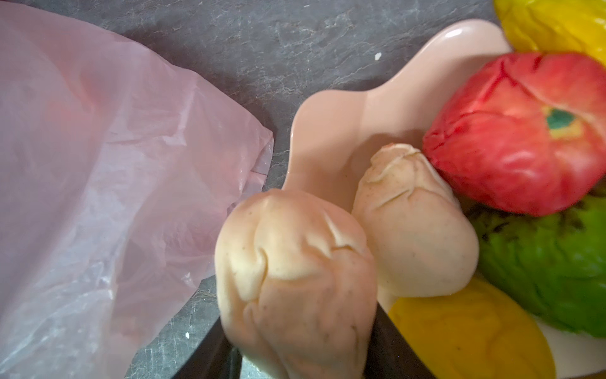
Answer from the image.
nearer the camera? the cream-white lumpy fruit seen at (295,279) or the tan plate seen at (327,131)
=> The cream-white lumpy fruit.
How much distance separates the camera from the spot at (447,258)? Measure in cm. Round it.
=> About 10 centimeters.
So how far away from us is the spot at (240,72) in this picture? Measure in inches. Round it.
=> About 9 inches.
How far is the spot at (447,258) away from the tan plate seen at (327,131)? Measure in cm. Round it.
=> About 9 centimeters.
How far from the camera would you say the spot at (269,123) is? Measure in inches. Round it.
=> About 9 inches.
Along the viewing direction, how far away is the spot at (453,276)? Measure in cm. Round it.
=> About 10 centimeters.
